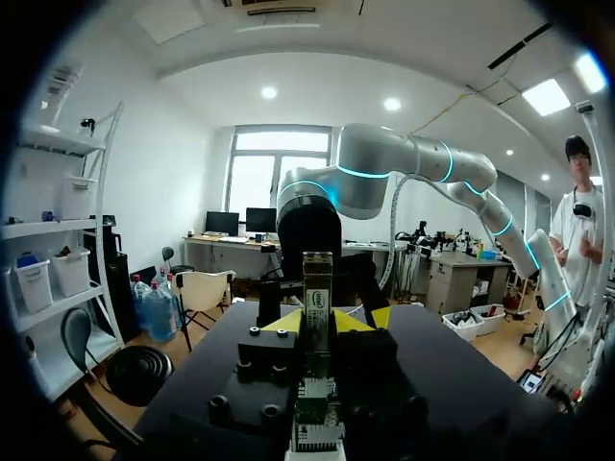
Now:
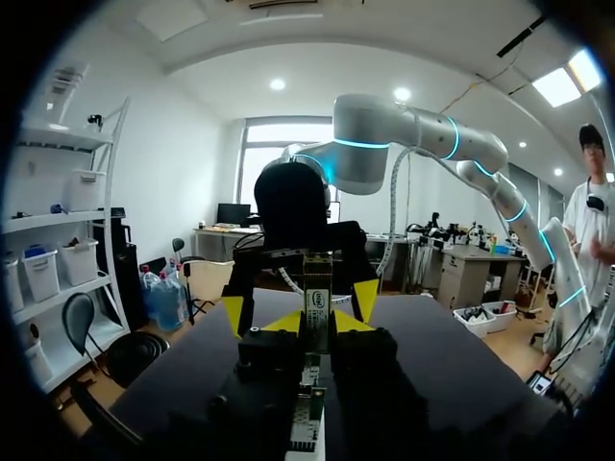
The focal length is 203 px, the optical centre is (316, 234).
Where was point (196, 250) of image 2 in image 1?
[185, 258]
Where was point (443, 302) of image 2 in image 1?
[432, 307]
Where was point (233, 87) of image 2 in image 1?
[224, 95]
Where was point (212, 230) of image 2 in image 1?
[202, 239]
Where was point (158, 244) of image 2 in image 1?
[147, 253]
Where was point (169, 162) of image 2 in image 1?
[159, 170]
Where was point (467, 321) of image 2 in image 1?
[456, 325]
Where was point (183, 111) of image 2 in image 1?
[173, 118]
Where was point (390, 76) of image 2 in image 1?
[382, 88]
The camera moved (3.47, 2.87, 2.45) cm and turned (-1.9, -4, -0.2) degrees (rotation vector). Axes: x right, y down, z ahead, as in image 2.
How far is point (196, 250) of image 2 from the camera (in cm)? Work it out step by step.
Match in image 1: (185, 258)
Lens distortion: too large to triangulate
Depth by eye ~ 248.5 cm
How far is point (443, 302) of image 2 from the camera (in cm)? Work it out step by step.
Match in image 1: (432, 307)
Lens distortion: too large to triangulate
Depth by eye ~ 172.2 cm
